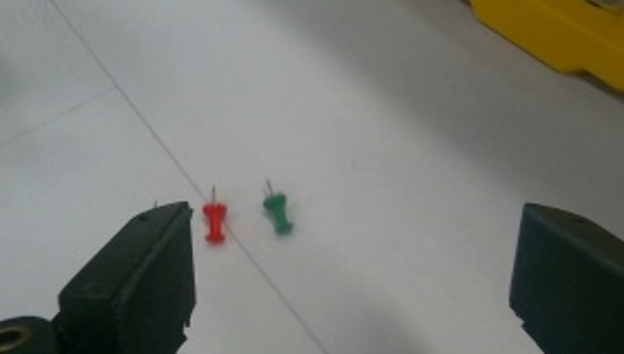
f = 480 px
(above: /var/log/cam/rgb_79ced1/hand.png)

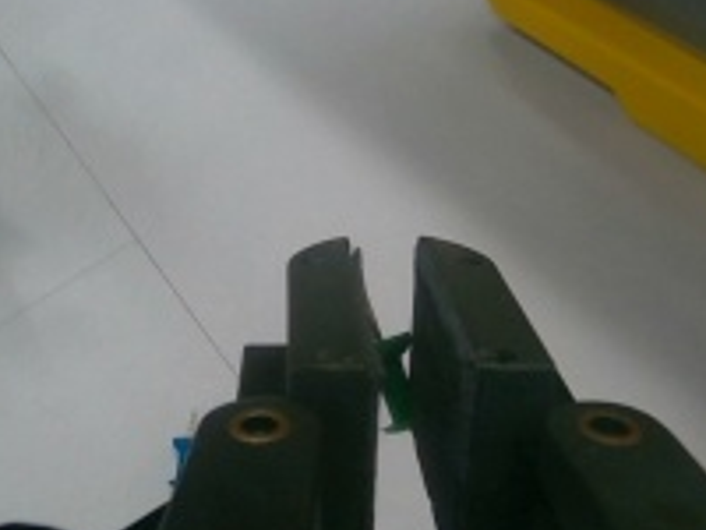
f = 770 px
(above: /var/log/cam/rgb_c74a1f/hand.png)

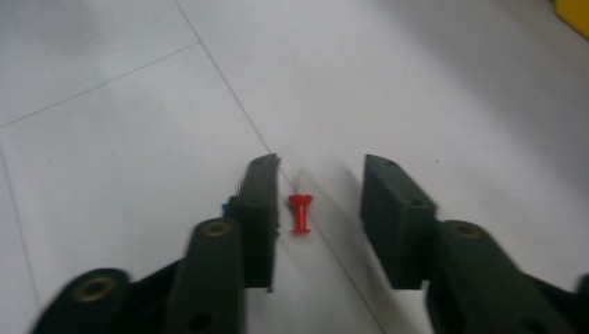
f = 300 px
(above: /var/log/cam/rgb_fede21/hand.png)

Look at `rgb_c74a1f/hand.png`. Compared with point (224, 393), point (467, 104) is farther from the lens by 58 mm.
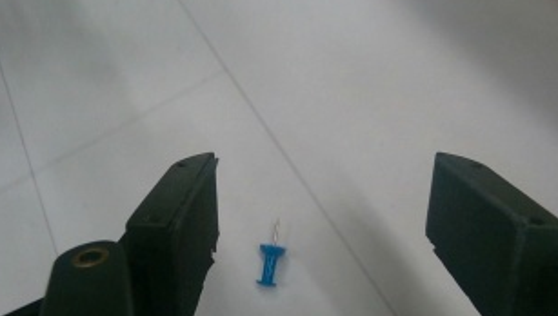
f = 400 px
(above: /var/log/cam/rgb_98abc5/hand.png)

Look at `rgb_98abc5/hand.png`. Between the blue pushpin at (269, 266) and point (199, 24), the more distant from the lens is point (199, 24).
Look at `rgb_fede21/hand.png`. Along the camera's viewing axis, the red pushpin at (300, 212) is 105 mm out.
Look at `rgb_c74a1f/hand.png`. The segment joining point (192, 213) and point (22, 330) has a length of 69 mm.
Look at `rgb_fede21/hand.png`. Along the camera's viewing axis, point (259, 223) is 70 mm out.
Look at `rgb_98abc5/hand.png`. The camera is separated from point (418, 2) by 181 mm.
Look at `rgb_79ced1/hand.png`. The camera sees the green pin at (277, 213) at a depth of 176 mm.
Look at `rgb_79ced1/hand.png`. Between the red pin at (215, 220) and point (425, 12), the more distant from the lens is point (425, 12).
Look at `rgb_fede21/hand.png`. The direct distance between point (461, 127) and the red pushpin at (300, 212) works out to 78 mm.
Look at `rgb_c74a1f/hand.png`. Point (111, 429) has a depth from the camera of 223 mm.
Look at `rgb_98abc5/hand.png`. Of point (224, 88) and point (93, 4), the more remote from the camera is point (93, 4).
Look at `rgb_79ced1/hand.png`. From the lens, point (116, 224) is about 179 mm away.
